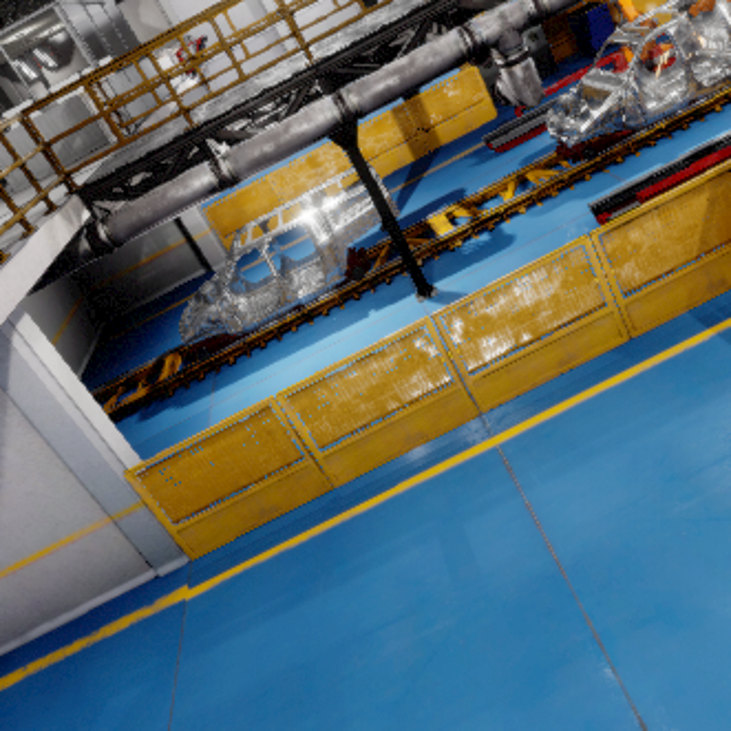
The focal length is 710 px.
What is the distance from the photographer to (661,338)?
8271mm

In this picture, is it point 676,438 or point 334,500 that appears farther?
point 334,500

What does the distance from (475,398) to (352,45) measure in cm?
531

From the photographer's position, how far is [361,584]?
7586 mm

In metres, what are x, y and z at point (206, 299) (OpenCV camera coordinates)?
(-3.16, -1.39, 13.96)

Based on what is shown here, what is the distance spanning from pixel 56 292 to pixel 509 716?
14.9 meters

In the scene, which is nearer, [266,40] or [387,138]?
[387,138]

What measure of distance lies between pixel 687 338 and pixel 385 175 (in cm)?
1160

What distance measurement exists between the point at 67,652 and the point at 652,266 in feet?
27.0

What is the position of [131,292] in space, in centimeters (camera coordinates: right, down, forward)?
(-622, -204, 1865)

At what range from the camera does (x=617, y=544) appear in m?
6.52

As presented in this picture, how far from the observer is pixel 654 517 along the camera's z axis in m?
6.54

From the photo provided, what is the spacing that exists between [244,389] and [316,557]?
4614 millimetres

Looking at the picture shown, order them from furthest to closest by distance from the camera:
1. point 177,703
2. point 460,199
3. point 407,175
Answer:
point 407,175 > point 460,199 > point 177,703

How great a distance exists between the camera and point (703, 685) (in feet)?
17.6

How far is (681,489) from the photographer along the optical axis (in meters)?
6.63

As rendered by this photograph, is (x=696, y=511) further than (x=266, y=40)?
No

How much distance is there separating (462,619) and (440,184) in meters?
11.1

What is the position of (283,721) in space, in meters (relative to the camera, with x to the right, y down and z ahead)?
(-0.72, 3.05, 6.79)

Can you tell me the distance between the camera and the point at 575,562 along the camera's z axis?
6591 mm

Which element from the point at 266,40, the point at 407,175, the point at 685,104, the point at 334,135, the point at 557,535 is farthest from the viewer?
the point at 266,40

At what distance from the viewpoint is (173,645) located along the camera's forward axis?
8191 mm

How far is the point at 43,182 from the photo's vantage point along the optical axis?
1445 centimetres
